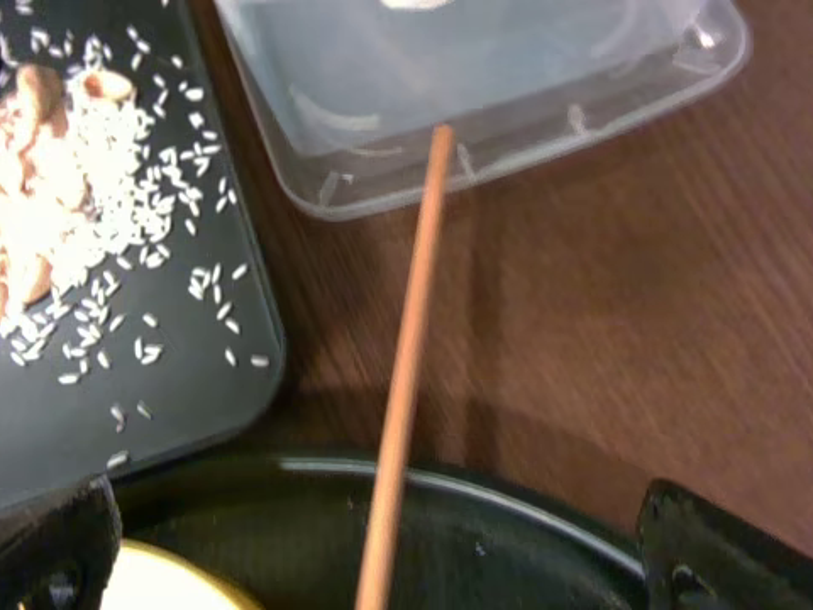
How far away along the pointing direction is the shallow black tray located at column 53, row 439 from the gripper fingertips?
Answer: 8.4 cm
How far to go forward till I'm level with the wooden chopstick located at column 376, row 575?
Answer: 3.3 cm
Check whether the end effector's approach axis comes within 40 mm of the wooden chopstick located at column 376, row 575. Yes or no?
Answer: No
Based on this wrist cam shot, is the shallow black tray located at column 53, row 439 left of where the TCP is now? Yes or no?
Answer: Yes
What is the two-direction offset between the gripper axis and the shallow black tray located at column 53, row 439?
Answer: Left: 11.3 cm; down: 5.3 cm
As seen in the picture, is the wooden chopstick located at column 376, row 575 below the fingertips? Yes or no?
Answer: Yes
